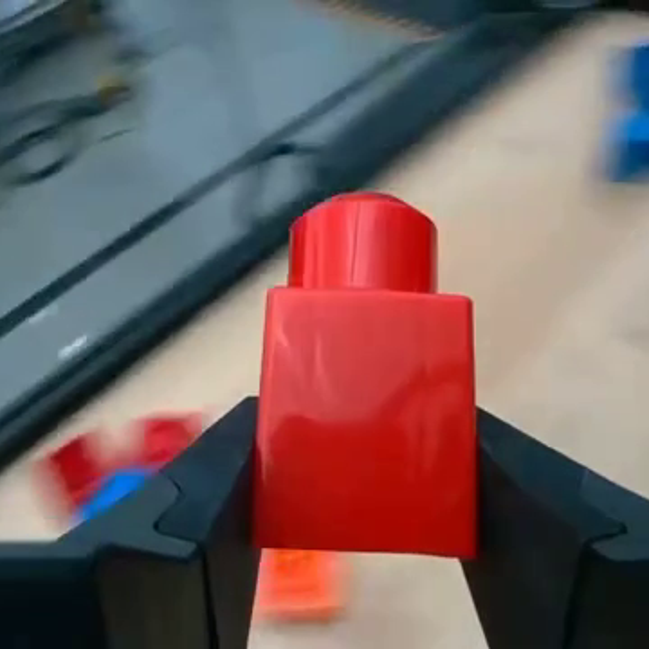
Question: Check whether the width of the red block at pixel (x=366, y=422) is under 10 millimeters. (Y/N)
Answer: N

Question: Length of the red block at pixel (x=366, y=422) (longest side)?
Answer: 54 millimeters

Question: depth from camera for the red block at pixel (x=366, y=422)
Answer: 83 millimeters

